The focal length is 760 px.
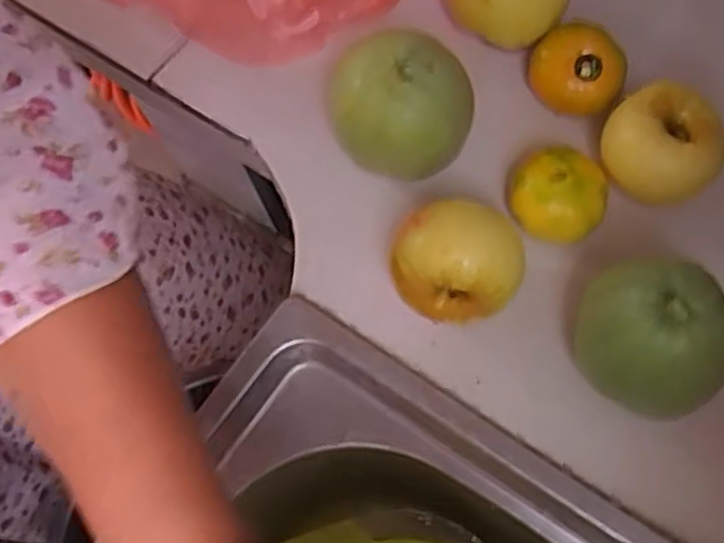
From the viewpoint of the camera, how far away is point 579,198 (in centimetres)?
43.2

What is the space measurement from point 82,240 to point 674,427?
33.1cm

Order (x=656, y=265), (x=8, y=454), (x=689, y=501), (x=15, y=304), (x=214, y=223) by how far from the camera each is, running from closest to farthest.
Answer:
1. (x=15, y=304)
2. (x=656, y=265)
3. (x=689, y=501)
4. (x=8, y=454)
5. (x=214, y=223)

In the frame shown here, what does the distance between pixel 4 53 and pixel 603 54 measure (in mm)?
329

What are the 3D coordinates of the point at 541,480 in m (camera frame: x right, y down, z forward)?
(0.102, 0.118, 0.421)

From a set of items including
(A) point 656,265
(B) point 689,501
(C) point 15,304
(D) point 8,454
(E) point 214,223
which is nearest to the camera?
(C) point 15,304

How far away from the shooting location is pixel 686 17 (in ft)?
1.752

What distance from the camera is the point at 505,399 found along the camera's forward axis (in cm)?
44.5

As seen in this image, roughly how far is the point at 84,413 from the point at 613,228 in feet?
1.065

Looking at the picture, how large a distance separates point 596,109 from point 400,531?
12.01 inches

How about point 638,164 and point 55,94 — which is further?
point 638,164

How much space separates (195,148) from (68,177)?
59.9 cm

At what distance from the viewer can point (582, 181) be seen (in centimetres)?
43.2

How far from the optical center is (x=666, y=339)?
0.355 meters

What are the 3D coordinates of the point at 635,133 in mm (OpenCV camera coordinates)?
(162, -81, 431)

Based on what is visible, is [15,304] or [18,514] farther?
[18,514]

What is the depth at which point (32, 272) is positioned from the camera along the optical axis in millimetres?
292

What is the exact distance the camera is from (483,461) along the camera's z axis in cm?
43.3

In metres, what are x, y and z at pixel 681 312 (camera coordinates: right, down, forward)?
(0.151, 0.020, 0.344)

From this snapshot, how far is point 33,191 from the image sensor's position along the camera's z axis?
0.294 meters

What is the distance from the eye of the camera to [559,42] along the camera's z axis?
0.473 metres

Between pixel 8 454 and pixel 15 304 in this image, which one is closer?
pixel 15 304

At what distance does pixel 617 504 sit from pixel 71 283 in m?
0.304
